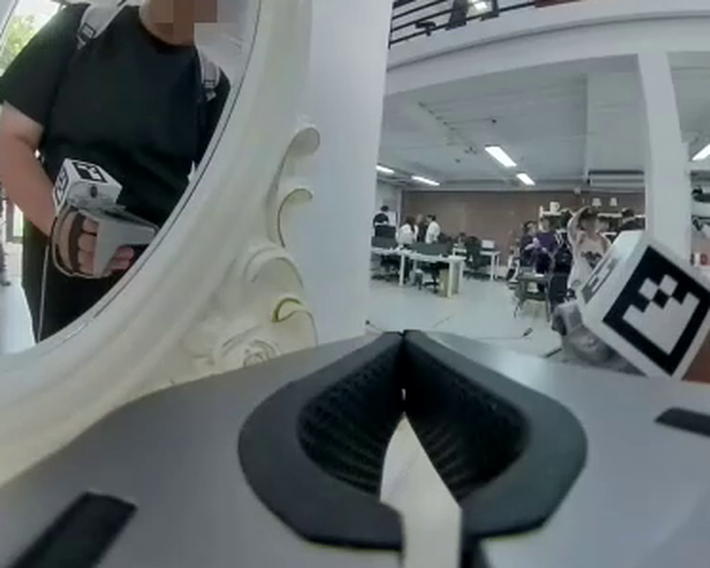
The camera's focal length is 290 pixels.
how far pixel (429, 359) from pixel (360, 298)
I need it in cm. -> 36.7
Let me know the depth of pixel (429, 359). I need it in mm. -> 97
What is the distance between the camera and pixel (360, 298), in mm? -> 464
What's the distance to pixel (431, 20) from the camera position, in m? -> 2.191
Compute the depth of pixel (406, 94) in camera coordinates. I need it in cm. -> 239.2
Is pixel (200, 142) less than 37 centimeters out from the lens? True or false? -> True.
